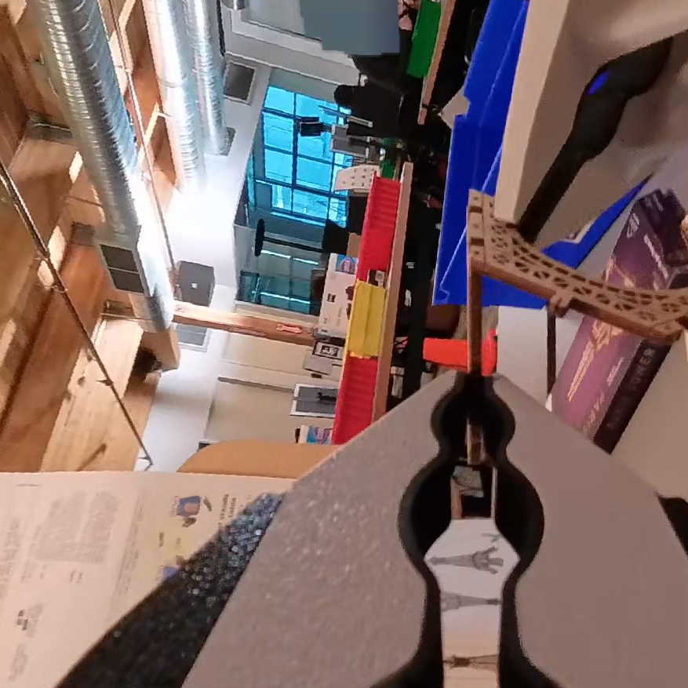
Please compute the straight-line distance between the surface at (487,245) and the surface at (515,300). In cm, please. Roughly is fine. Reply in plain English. Around 45 centimeters, point to point.
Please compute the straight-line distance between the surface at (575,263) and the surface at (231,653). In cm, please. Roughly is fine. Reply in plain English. Around 49 centimeters, point to point.
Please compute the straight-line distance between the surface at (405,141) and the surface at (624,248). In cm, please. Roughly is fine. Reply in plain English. Around 368 centimeters, point to point.
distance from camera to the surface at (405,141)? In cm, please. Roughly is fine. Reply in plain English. 389 centimeters, roughly.
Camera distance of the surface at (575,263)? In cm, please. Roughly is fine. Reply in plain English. Close to 50 centimeters.
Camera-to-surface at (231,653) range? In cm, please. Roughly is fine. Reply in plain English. It's roughly 7 centimeters from the lens.
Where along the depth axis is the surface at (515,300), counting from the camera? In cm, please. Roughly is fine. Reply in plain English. Approximately 56 centimeters.
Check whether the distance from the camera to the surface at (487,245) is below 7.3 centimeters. no
